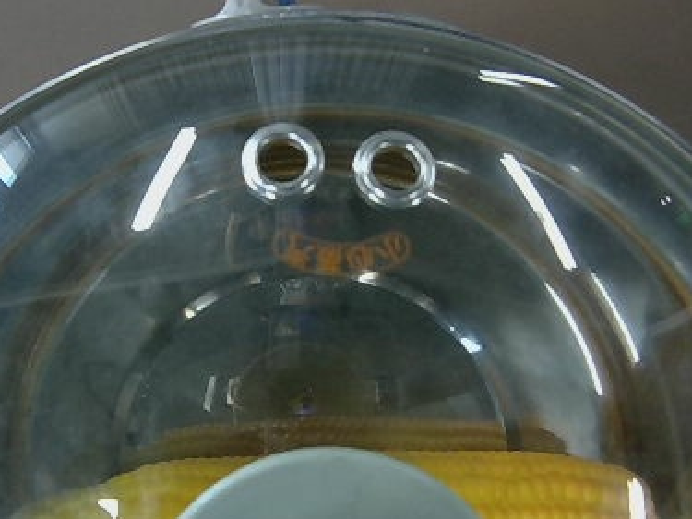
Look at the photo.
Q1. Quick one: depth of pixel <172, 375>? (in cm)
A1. 25.1 centimeters.

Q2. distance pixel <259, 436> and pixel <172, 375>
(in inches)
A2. 1.3 inches.

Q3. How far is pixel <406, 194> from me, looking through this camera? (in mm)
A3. 226 millimeters.

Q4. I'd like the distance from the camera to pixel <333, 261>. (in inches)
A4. 9.6 inches.

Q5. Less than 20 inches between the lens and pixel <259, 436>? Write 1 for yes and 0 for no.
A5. 1

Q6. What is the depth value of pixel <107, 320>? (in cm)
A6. 23.4 centimeters.

